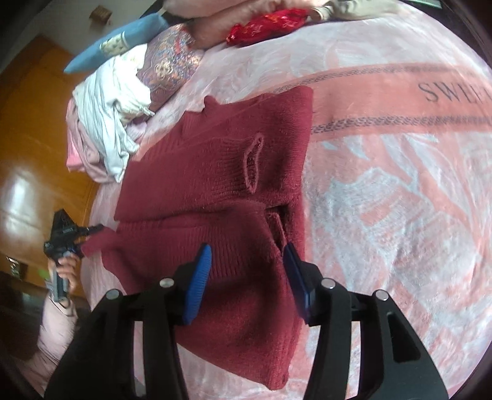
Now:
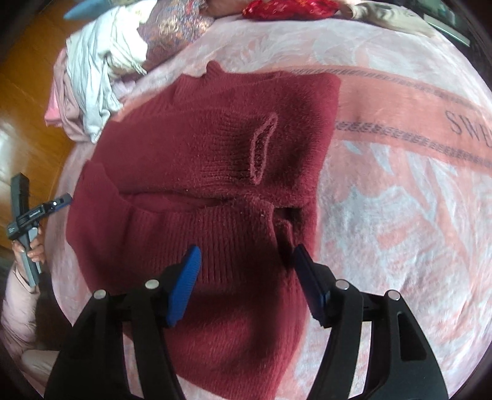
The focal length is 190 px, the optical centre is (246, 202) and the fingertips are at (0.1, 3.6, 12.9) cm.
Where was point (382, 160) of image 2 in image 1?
[356, 149]
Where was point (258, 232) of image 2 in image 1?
[255, 228]
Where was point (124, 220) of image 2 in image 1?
[155, 241]
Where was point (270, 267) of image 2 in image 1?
[268, 257]
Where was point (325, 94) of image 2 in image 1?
[298, 106]
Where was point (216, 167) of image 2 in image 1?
[222, 185]
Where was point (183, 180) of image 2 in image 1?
[199, 200]
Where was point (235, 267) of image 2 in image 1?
[240, 260]
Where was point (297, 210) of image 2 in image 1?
[285, 206]
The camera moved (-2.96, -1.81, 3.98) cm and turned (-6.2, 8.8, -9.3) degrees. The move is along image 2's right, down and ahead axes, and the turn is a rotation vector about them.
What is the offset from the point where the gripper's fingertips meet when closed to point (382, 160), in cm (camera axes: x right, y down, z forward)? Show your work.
Match in image 1: (356, 149)
Lens distortion: too large to triangulate
Depth by eye ≈ 14.3 cm
Right of the camera ≈ 13.0 cm
Down from the camera ≈ -4.0 cm
Offset = (right, down, depth) - fingertips = (13.0, -4.0, 14.3) - (0.1, 3.6, 12.9) = (12.9, -7.6, 1.4) cm
Between the fingers? no
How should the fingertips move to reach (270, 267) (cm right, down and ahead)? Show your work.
Match in image 1: (268, 257)
Lens distortion: small
Without the rotation = (268, 257) rotated by (6.2, -8.8, 9.3) degrees = (231, 236)
Shift in x = 231 - 270 = -39 px
Pixels from centre = 231 - 246 = -15 px
Depth = (focal length × move right - pixels from centre × move ahead) / shift = (190 × (-2.96) - (-15) × 3.98) / (-39) = (-562.4 - (-59.7)) / (-39) = -502.7 / (-39) = 12.9 cm
Right of the camera ≈ 1.7 cm
Down from the camera ≈ 4.7 cm
Offset = (right, down, depth) - fingertips = (1.7, 4.7, 12.9) - (0.1, 3.6, 12.9) = (1.6, 1.1, 0.0) cm
Between the fingers? yes
